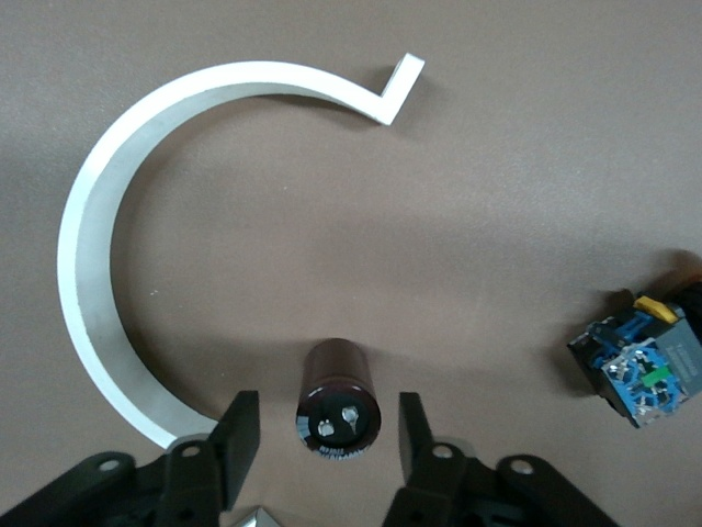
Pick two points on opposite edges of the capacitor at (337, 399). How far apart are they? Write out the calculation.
True size ≈ 2.6 cm
Endpoints: (299, 399), (375, 399)
Size in the image = 375 − 299 = 76 px
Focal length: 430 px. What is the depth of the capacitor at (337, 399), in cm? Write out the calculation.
Distance = focal length × true size / size in the image = 430 × 2.6 / 76 = 14.7 cm
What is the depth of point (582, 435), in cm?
20.4
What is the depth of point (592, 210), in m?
0.186
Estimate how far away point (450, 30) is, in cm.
16.9
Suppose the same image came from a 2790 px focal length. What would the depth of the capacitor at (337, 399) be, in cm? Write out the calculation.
Distance = focal length × true size / size in the image = 2790 × 2.6 / 76 = 95.4 cm
